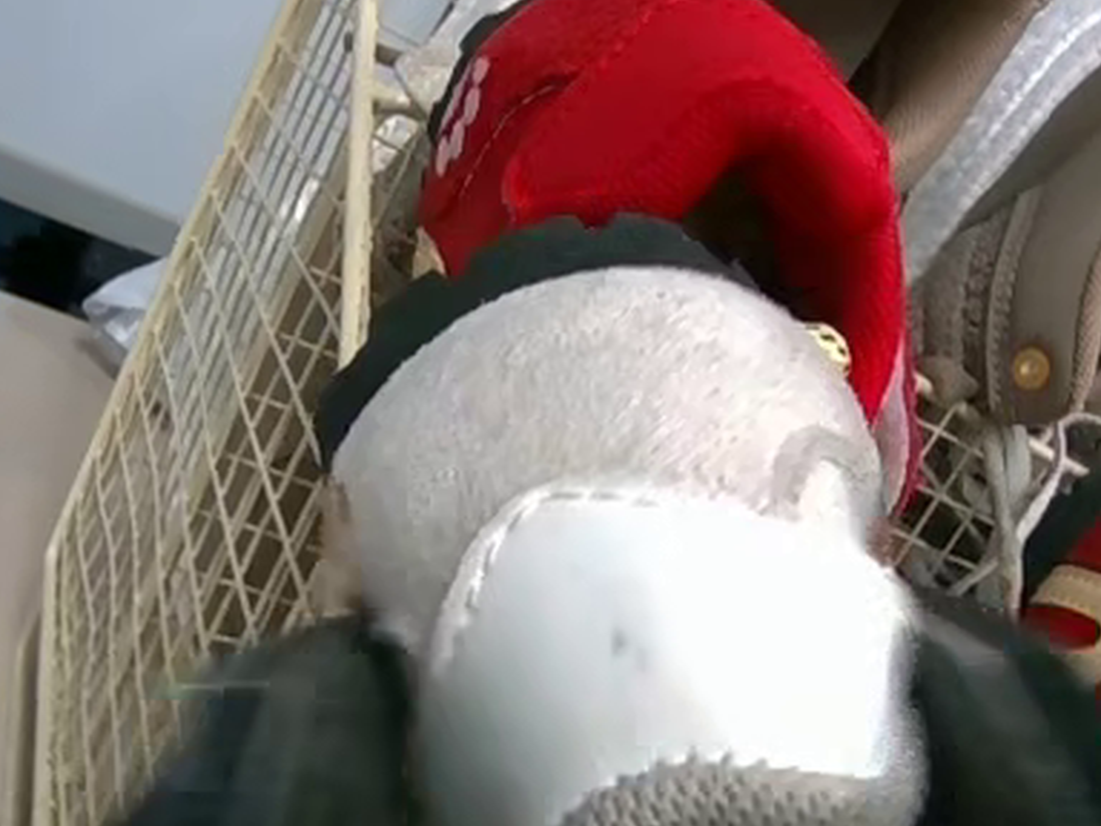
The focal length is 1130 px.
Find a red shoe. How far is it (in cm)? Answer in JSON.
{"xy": [643, 90], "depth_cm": 12.4}
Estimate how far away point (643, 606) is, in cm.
7.3
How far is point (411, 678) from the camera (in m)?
0.085
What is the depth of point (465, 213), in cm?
14.1
